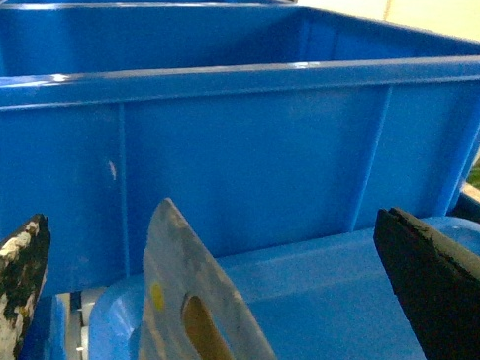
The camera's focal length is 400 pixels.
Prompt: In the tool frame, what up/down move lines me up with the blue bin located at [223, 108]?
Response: down by 4.7 centimetres

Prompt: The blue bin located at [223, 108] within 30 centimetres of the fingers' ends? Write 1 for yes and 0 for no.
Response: 1

